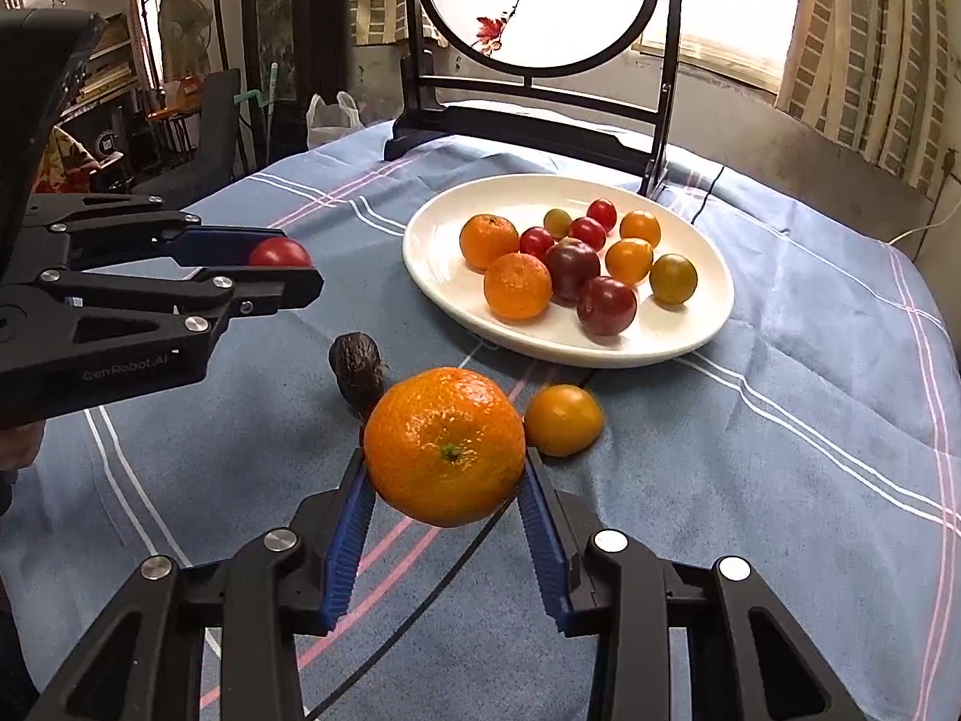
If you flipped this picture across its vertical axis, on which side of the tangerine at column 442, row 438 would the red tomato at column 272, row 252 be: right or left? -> right
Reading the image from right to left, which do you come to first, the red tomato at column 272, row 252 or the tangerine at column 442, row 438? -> the tangerine
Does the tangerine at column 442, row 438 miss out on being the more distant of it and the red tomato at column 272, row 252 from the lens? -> yes
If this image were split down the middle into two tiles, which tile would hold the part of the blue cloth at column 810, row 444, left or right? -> right
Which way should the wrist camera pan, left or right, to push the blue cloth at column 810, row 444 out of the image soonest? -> left
